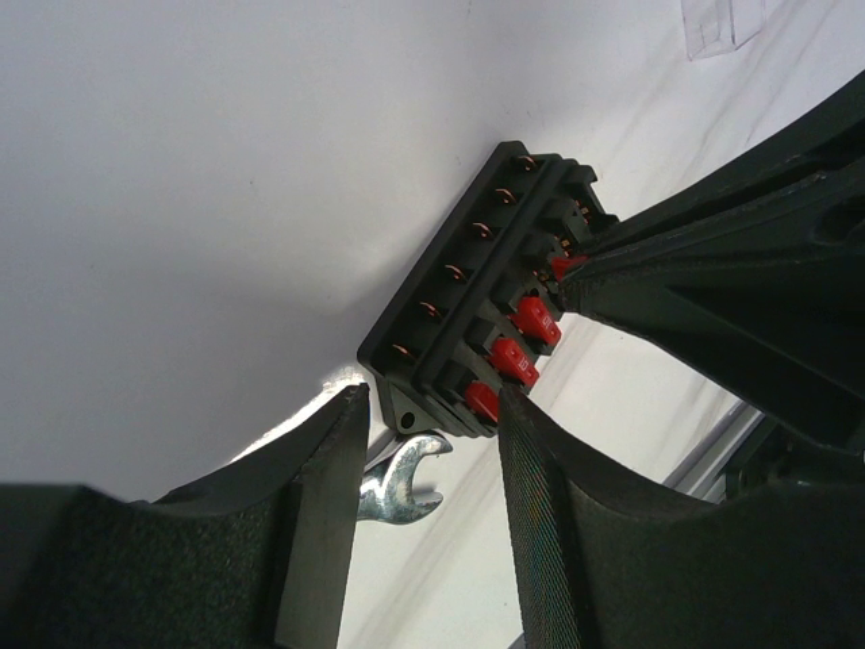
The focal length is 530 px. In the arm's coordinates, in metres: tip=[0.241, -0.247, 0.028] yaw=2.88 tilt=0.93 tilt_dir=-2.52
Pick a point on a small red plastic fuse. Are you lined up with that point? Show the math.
Small red plastic fuse: at (481, 399)
Where the gripper would land if it went straight down: (406, 389)
Error right in the image ≈ 0.016 m
Error up in the image ≈ -0.003 m
Image right, in the arm's axes = (cos(yaw), sin(yaw)) = (cos(2.88), sin(2.88)) = (-0.966, 0.259)
Image up, in the arm's axes = (-sin(yaw), cos(yaw)) = (-0.259, -0.966)
Move = error right · image right + error up · image up = 0.016 · (-0.966, 0.259) + (-0.003) · (-0.259, -0.966) = (-0.015, 0.007) m
New position = tip + move = (0.241, -0.247) + (-0.015, 0.007) = (0.226, -0.240) m
Length of the move = √((-0.015)² + 0.007²) = 0.017 m
Lined up (within 0.02 m)? 0.017 < 0.02, so yes
